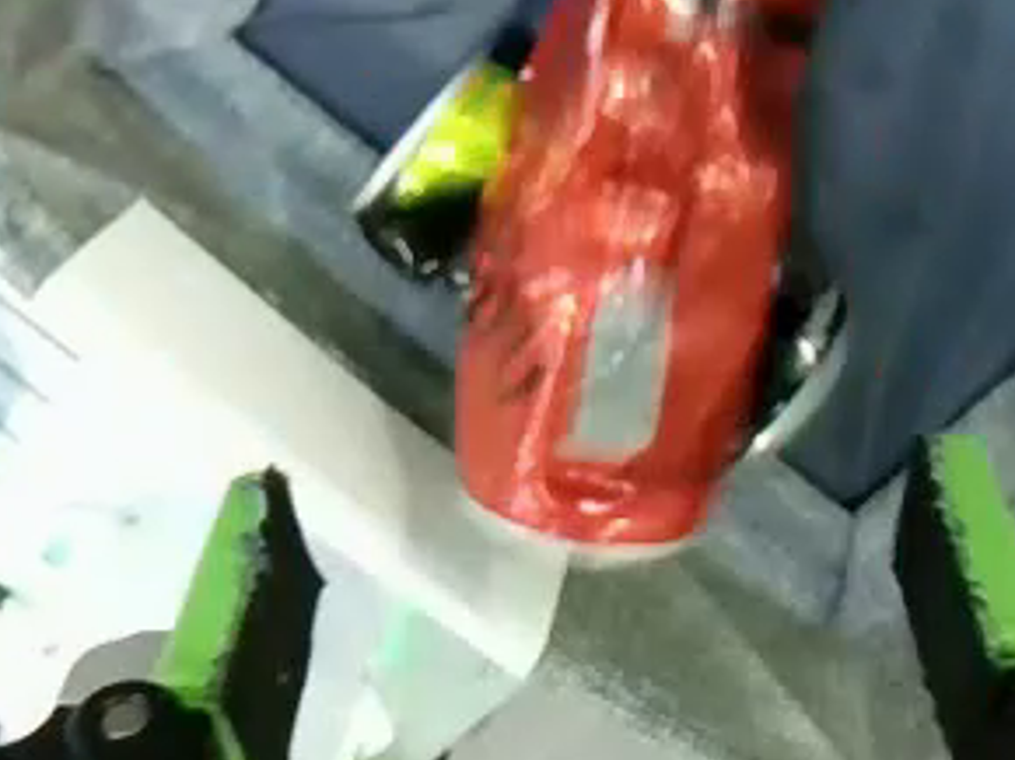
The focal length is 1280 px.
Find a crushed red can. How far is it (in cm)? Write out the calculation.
Position in the image: (642, 197)
Edge pixels: (504, 162), (789, 219)
Size in the image = √((789 − 504)² + (219 − 162)²) = 291 px
Actual size ≈ 5.2 cm
Depth = focal length × actual size ÷ size in the image = 1280 × 5.2 ÷ 291 = 22.9 cm
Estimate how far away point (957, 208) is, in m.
0.292
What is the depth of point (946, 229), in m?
0.295
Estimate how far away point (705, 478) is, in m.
0.220
